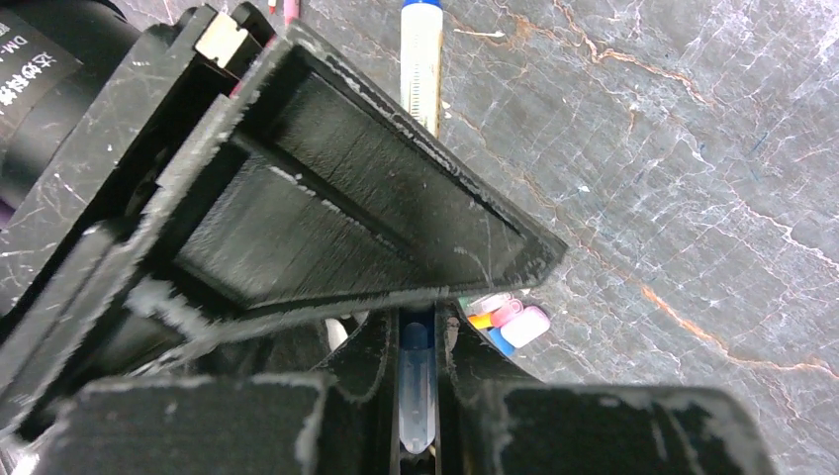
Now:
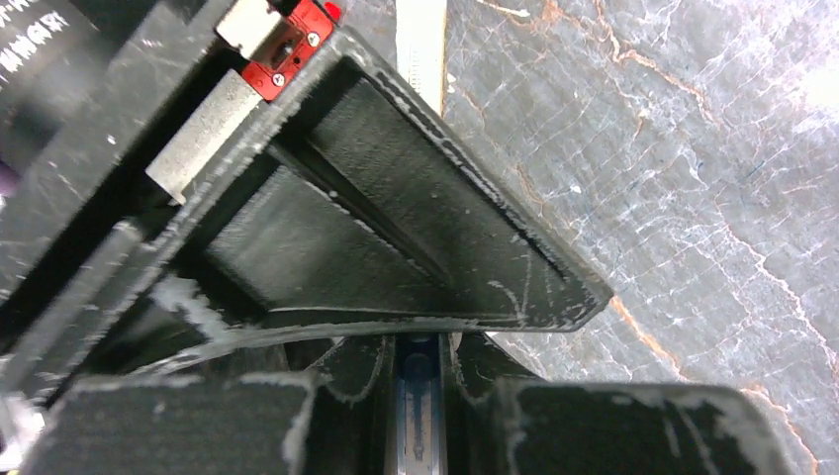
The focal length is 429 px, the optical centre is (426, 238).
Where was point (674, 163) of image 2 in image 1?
[675, 149]
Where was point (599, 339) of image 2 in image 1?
[638, 330]
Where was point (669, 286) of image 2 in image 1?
[697, 269]
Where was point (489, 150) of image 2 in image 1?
[494, 165]
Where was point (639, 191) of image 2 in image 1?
[646, 181]
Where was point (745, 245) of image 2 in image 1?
[767, 219]
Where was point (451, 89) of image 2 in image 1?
[448, 115]
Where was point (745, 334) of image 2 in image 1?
[789, 308]
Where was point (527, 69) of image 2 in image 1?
[514, 84]
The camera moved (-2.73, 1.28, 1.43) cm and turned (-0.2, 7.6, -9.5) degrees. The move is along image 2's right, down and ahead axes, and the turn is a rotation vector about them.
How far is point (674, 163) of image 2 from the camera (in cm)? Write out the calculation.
Match in image 1: (675, 149)
Lens distortion: small
Corrected for the turn = (675, 149) rotated by (0.2, -7.6, 9.5) degrees = (615, 188)
Shift in x = 615 - 674 = -59 px
Pixels from centre = 615 - 426 = 189 px
Depth = (focal length * move right - pixels from centre * move ahead) / shift = (429 * (-2.73) - 189 * 1.43) / (-59) = (-1171.17 - 270.27) / (-59) = -1441.44 / (-59) = 24.4 cm
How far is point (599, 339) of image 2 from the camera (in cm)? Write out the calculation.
Match in image 1: (638, 330)
Lens distortion: small
Corrected for the turn = (638, 330) rotated by (0.2, -7.6, 9.5) degrees = (555, 351)
Shift in x = 555 - 599 = -44 px
Pixels from centre = 555 - 426 = 129 px
Depth = (focal length * move right - pixels from centre * move ahead) / shift = (429 * (-2.73) - 129 * 1.43) / (-44) = (-1171.17 - 184.47) / (-44) = -1355.64 / (-44) = 30.8 cm
